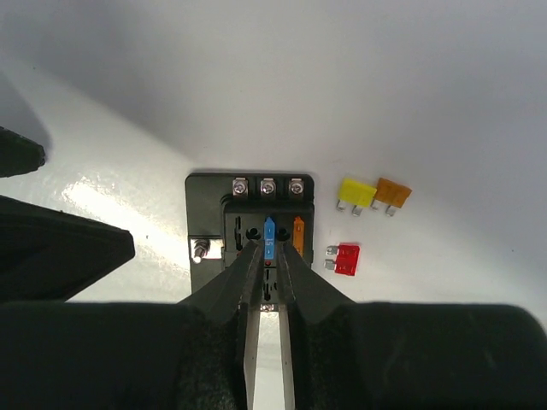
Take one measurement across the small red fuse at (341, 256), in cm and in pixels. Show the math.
Real span ≈ 1.9 cm
Edge pixels: (339, 274), (344, 243)
Apparent span = √((344 − 339)² + (274 − 243)²) = 31 px
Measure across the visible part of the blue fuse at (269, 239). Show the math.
Real span ≈ 2.1 cm
Edge pixels: (269, 217), (269, 259)
Apparent span = 259 − 217 = 42 px
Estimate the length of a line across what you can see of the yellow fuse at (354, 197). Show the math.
Real span ≈ 1.9 cm
Edge pixels: (338, 192), (370, 203)
Apparent span = √((370 − 338)² + (203 − 192)²) = 34 px
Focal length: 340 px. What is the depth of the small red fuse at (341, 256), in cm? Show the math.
Distance = focal length × real span / apparent span = 340 × 1.9 / 31 = 20.8 cm
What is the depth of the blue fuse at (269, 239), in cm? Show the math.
Distance = focal length × real span / apparent span = 340 × 2.1 / 42 = 17.0 cm
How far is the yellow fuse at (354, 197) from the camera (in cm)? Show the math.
Distance = focal length × real span / apparent span = 340 × 1.9 / 34 = 19.0 cm
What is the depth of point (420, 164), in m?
0.184
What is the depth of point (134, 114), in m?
0.174
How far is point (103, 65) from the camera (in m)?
0.167
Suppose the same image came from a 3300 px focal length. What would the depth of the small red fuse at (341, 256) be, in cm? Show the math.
Distance = focal length × real span / apparent span = 3300 × 1.9 / 31 = 202.3 cm
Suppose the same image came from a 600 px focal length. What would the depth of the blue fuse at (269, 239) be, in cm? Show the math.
Distance = focal length × real span / apparent span = 600 × 2.1 / 42 = 30.0 cm
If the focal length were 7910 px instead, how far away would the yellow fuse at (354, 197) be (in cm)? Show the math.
Distance = focal length × real span / apparent span = 7910 × 1.9 / 34 = 442.0 cm
